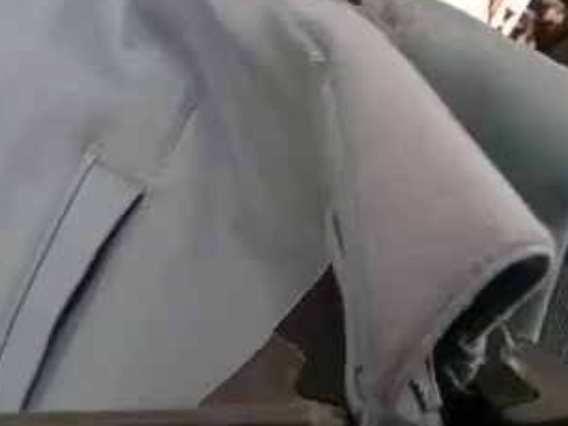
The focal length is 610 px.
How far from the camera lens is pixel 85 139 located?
13.4 cm

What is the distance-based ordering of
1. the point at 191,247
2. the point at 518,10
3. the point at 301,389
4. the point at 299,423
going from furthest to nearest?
the point at 518,10, the point at 191,247, the point at 301,389, the point at 299,423

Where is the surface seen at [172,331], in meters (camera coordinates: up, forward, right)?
(-0.023, 0.123, -0.022)

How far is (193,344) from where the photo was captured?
4.80 inches

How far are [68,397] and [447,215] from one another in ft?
0.297

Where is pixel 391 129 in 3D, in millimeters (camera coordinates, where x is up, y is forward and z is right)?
(12, 83, 15)

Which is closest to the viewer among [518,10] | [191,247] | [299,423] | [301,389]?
[299,423]

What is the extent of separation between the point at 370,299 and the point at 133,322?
67mm

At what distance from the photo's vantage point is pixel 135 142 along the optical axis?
131 mm

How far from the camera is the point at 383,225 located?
7.7 cm

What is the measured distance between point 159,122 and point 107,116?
13 millimetres

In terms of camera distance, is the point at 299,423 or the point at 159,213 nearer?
the point at 299,423

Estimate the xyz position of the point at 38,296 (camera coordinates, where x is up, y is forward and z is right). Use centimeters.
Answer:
(-1.7, 13.0, -5.1)

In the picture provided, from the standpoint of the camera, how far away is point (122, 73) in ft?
0.449

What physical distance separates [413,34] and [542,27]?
0.573 m

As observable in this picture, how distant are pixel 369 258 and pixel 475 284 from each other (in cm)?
1.4

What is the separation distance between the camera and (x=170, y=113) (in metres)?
0.131

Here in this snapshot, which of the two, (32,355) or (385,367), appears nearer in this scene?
(385,367)

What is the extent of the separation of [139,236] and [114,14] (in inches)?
2.13

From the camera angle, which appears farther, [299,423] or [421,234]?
[421,234]

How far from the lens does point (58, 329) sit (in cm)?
13.0

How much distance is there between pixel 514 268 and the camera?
7.0 centimetres

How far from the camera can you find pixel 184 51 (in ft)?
0.432
